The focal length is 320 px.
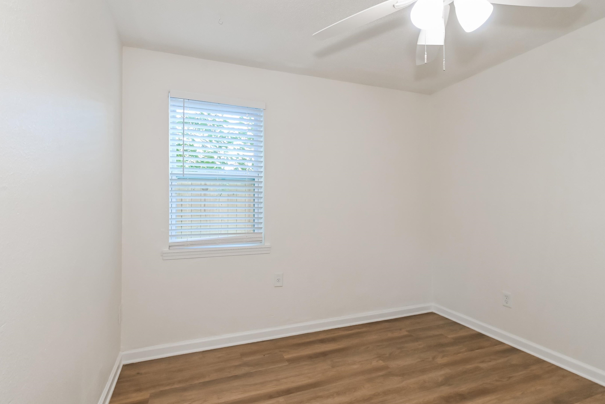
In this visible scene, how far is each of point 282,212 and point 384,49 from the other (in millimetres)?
1654

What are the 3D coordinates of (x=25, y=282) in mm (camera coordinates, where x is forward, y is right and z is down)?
(1012, -868, 254)

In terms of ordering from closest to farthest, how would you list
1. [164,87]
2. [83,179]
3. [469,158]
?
[83,179] → [164,87] → [469,158]

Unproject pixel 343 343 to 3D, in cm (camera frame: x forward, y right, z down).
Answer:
(290, 37, 127)

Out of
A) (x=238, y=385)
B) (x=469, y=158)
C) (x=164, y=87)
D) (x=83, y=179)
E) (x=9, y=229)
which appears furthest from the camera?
(x=469, y=158)

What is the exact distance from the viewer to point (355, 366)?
8.16ft

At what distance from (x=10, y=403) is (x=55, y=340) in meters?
0.33

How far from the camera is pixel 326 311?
324cm

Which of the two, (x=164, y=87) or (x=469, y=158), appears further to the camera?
(x=469, y=158)

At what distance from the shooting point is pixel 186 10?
211 centimetres

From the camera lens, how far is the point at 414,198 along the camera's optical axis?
145 inches

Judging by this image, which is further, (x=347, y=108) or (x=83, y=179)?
(x=347, y=108)

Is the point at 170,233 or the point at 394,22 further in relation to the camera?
the point at 170,233

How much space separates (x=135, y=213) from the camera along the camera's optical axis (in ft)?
8.51

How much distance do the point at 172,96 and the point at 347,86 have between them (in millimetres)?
1721

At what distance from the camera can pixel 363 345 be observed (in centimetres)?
285

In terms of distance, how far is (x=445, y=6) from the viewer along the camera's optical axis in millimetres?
1569

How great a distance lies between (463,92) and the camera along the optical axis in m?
3.33

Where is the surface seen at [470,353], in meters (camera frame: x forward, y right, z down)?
(2.69, 1.41, 1.26)

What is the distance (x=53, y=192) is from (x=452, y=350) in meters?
2.99

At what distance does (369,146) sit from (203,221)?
6.18ft

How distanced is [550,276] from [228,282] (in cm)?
265

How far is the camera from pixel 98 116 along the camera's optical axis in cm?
184
